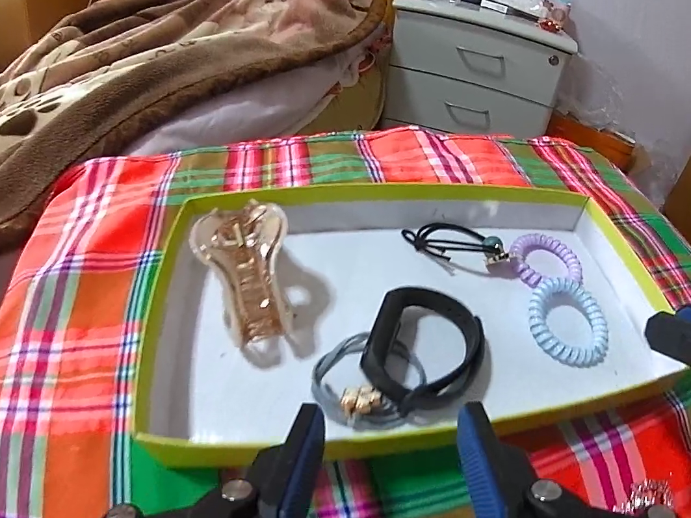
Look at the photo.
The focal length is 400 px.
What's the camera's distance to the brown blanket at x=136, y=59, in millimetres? Roughly 588 mm.
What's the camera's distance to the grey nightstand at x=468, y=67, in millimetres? Roughly 742 mm.
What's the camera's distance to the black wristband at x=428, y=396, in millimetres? Roughly 161 mm.
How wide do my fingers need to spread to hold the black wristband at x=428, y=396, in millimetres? Roughly 51 mm.
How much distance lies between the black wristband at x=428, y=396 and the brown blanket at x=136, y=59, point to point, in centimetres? Roughly 89.4 cm.
